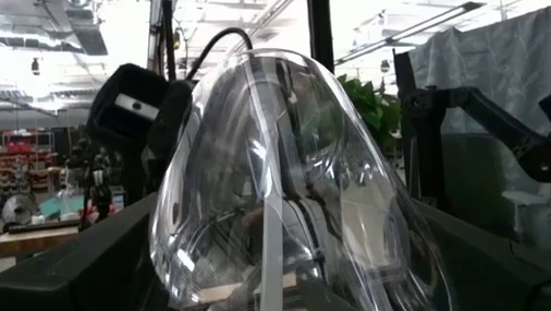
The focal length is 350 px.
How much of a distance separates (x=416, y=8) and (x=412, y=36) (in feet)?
1.12

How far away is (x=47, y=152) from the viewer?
4319mm

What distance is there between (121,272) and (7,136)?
5356mm

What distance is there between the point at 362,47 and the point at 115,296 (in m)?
4.49

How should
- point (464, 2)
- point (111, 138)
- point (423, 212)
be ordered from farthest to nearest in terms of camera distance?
point (464, 2) → point (111, 138) → point (423, 212)

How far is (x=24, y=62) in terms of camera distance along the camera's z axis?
4.33 metres

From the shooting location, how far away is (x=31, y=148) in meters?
4.26

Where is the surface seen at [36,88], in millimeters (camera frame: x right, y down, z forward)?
(-3132, -870, 4406)

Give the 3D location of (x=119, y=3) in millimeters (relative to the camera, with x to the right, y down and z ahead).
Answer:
(-1678, -1625, 3661)

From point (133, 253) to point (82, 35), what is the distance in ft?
15.46

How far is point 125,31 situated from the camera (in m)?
4.07

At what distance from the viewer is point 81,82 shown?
4.54m

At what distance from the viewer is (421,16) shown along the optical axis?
13.074ft

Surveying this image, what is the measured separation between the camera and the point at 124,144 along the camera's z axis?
0.805 ft

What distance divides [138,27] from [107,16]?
0.36 meters

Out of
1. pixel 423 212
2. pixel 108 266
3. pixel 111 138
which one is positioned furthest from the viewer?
pixel 111 138

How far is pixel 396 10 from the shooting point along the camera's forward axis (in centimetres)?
387.4

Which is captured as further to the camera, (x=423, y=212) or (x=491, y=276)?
(x=423, y=212)

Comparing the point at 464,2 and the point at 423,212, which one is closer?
the point at 423,212

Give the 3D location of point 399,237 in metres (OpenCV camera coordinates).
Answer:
(0.030, 0.020, 0.087)

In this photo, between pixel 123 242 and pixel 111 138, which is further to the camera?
pixel 111 138

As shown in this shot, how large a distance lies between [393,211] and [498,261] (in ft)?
0.08

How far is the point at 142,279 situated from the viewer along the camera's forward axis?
0.08 m
